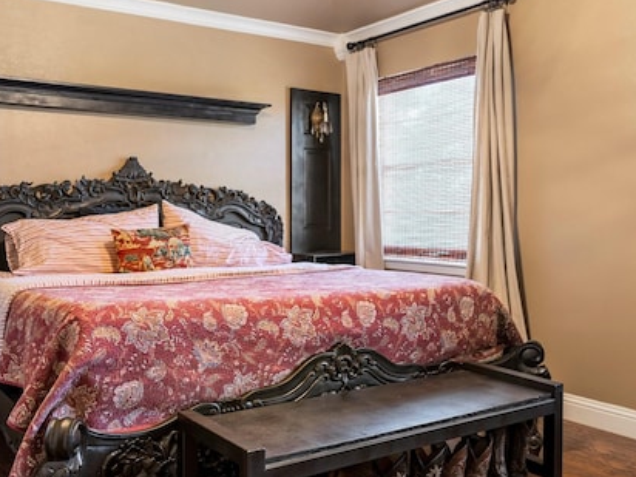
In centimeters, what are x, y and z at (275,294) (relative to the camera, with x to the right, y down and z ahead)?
(-17, 22, 261)

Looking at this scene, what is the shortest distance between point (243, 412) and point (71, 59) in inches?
113

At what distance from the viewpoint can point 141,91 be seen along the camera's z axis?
4.25m

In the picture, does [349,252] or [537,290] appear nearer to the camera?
[537,290]

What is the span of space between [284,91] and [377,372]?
3.00 metres

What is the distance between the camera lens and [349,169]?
531 centimetres

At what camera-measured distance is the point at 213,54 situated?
4667mm

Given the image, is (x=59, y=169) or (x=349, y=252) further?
(x=349, y=252)

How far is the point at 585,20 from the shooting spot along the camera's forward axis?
11.8 ft

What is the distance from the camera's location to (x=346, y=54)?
527 cm

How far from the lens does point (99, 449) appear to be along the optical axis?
2.01 metres

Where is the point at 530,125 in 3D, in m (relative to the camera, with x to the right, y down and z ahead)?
(1.28, -0.68, 3.91)

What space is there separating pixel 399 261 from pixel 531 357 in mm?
2032

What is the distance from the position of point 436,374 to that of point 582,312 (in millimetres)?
1343

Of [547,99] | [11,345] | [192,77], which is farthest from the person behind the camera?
[192,77]

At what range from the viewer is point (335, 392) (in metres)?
2.45

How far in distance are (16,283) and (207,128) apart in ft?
6.56

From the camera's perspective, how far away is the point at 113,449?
203cm

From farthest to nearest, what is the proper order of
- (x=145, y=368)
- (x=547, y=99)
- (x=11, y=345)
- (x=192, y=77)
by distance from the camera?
(x=192, y=77)
(x=547, y=99)
(x=11, y=345)
(x=145, y=368)

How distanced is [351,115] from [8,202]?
260 cm

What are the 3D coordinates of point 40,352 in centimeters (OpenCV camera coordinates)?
(-95, 39, 224)

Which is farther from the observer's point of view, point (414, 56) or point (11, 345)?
point (414, 56)

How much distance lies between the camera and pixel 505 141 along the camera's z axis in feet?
12.9
